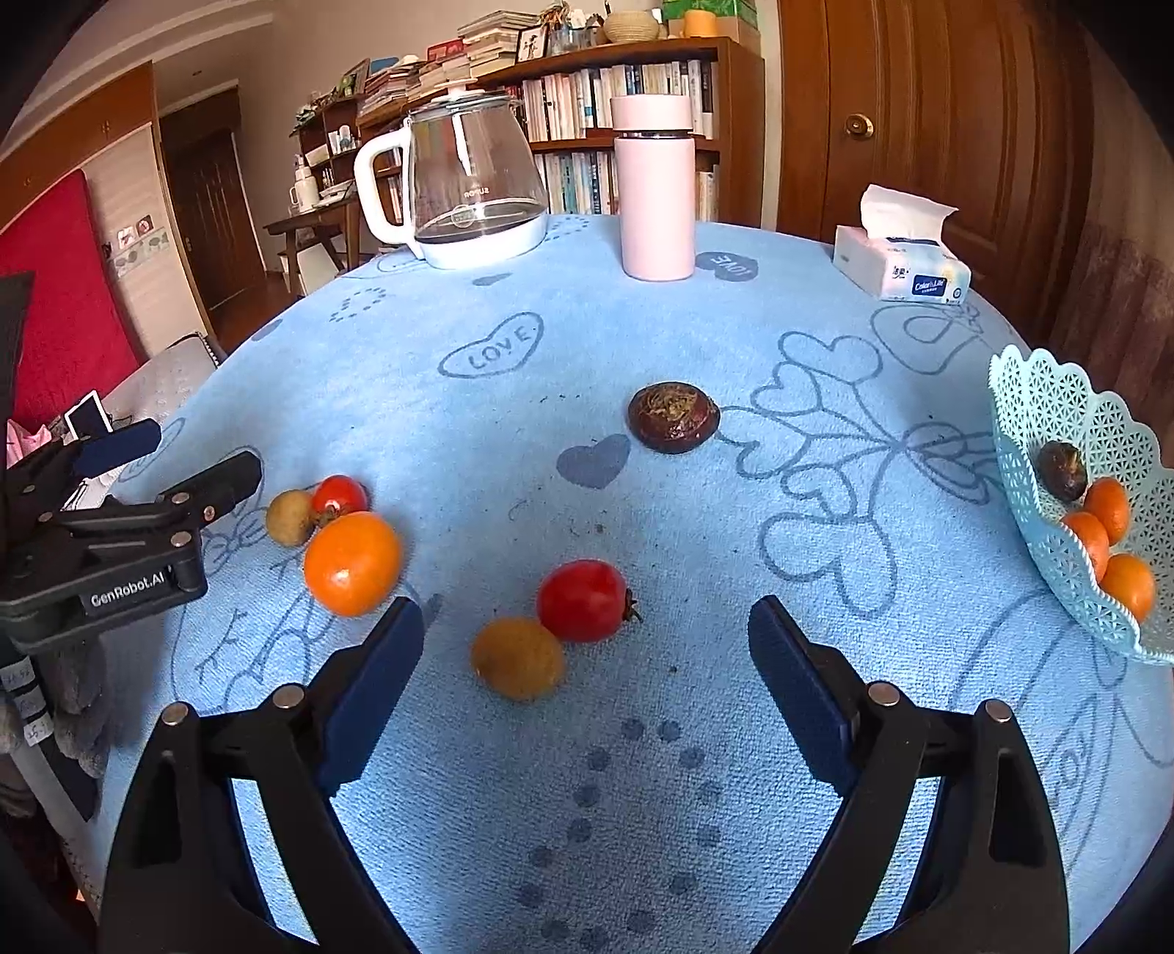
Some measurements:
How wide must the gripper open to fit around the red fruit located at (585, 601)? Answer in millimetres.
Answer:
30 mm
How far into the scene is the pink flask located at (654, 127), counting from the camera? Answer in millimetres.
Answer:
252 mm
